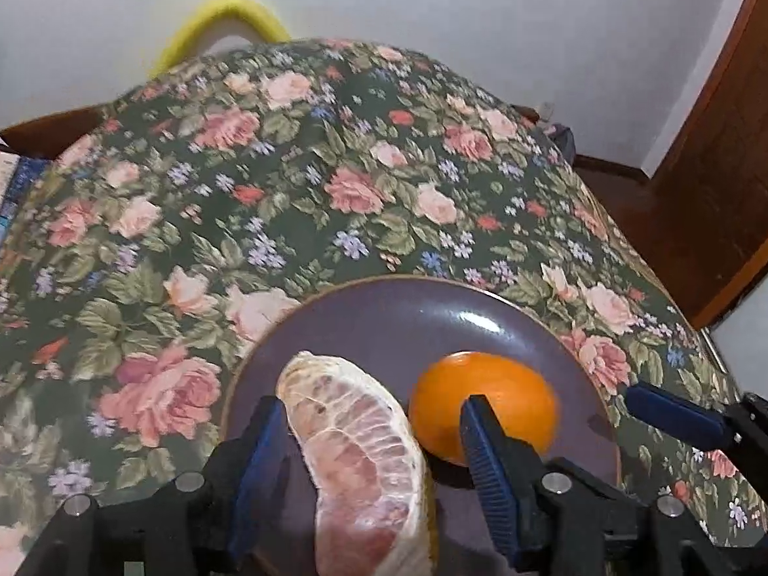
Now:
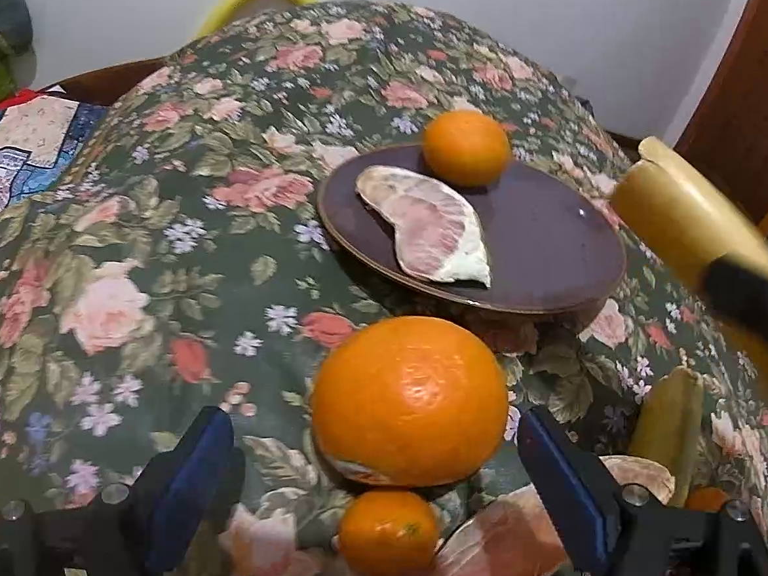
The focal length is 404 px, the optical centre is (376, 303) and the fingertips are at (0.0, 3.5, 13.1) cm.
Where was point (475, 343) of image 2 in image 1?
out of view
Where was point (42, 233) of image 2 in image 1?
out of view
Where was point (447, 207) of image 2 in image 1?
[389, 472]
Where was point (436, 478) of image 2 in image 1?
out of view
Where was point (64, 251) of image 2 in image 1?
out of view
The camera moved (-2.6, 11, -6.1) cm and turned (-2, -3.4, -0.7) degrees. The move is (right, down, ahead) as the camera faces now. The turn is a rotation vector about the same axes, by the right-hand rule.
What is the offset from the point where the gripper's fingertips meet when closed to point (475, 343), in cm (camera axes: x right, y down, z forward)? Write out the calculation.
Same point in image 1: out of view, so can't triangulate
Estimated depth ≈ 12.7 cm
Right of the camera = (x - centre x) · depth / focal length = (475 - 376) · 12.7 / 404 = 3.1 cm
Down from the camera = (y - centre y) · depth / focal length = (343 - 303) · 12.7 / 404 = 1.3 cm
From the fingertips = (right, down, depth) - fingertips = (3.1, 1.3, 12.7) - (0.0, 3.5, 13.1) = (3.1, -2.2, -0.4) cm
Would closing now pinch that exact spot? no
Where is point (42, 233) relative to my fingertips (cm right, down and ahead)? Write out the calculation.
Same point in image 1: out of view, so can't triangulate
Estimated depth ≈ 18.0 cm
Right of the camera ≈ -20.4 cm
Down from the camera ≈ -4.2 cm
From the fingertips = (right, down, depth) - fingertips = (-20.4, -4.2, 18.0) - (0.0, 3.5, 13.1) = (-20.4, -7.7, 4.9) cm
Would closing now pinch that exact spot? no
